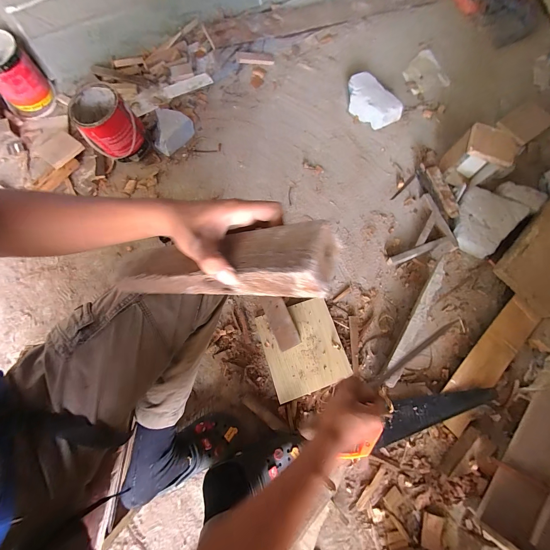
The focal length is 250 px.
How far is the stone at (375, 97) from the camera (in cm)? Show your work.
Edge pixels: (350, 76), (397, 121)
Actual size ≈ 23.7 cm
Size in the image = √((397 - 350)² + (121 - 76)²) = 65 px
Distance = focal length × actual size / size in the image = 250 × 23.7 / 65 = 91.2 cm
